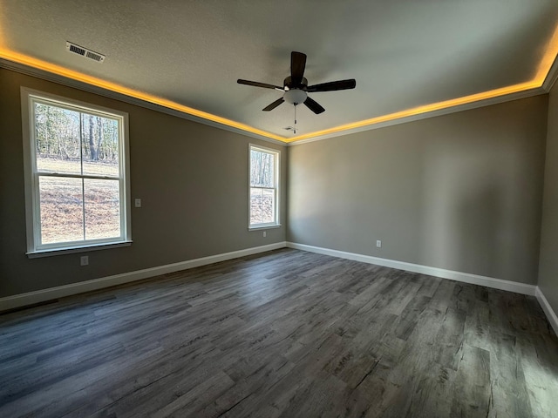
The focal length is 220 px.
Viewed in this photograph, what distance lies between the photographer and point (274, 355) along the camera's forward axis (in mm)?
1836

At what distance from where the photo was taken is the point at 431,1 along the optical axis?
67.7 inches

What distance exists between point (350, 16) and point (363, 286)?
317 cm

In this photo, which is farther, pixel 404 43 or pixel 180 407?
pixel 404 43

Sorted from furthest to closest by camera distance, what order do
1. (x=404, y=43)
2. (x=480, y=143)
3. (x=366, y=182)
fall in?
1. (x=366, y=182)
2. (x=480, y=143)
3. (x=404, y=43)

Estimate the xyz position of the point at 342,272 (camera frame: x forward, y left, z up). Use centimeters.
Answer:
(394, -111, -111)

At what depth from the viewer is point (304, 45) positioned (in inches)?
87.9

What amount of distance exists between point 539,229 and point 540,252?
0.30 m

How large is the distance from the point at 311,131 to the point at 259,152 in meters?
1.30

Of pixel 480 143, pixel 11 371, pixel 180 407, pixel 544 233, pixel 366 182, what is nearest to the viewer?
pixel 180 407

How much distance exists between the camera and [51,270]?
9.18 ft

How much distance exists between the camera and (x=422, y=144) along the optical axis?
3.86 meters

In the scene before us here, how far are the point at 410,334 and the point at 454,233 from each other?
2.23 m

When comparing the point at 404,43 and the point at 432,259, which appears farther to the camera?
the point at 432,259

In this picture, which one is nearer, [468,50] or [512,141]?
[468,50]

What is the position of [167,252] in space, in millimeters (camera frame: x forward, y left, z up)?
(3824, 1891, -734)

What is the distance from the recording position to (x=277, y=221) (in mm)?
5785

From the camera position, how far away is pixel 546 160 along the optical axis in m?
2.87

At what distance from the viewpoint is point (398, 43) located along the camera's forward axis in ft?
7.15

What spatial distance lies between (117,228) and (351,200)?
13.8 ft

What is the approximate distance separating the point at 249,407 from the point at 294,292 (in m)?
1.75

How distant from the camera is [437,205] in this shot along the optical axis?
3713 millimetres

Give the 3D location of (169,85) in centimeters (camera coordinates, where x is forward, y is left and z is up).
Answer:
(310, 151, 170)
